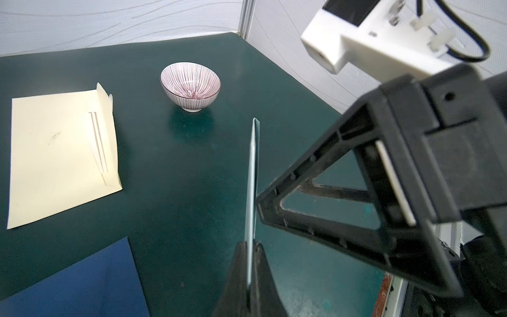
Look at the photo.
The estimated width of the bowl at (191, 83) is 11.6 cm.
Of the envelope at (64, 152) and the bowl at (191, 83), the shallower in depth is the envelope.
